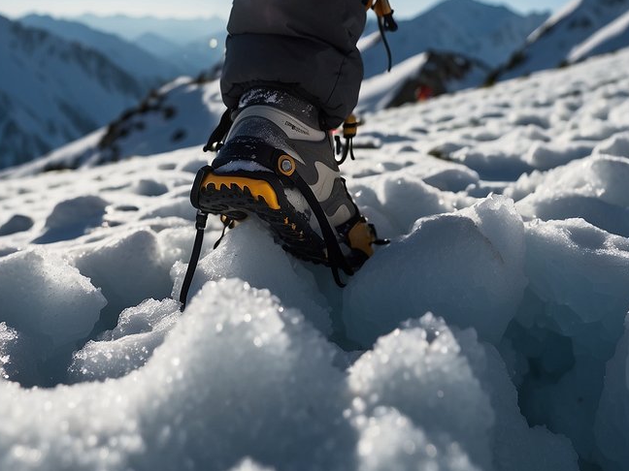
Does point (247, 399) appear closer to the camera than the mountaineering boot at pixel (283, 182) in this picture? (yes/no) Answer: yes
Guess how far point (465, 297) is from the lens. Report lengths in centimetres. Answer: 57.1 centimetres
Where along the depth axis is point (232, 178), counting from the camera, in centimetres? Answer: 66.1 centimetres
Need depth of point (306, 22) from the camera. Report lengths in centimetres. Answer: 76.2 centimetres
How far do you reckon the mountaineering boot at pixel (283, 182) is from point (232, 178), in centimetres? Answer: 6.1 centimetres
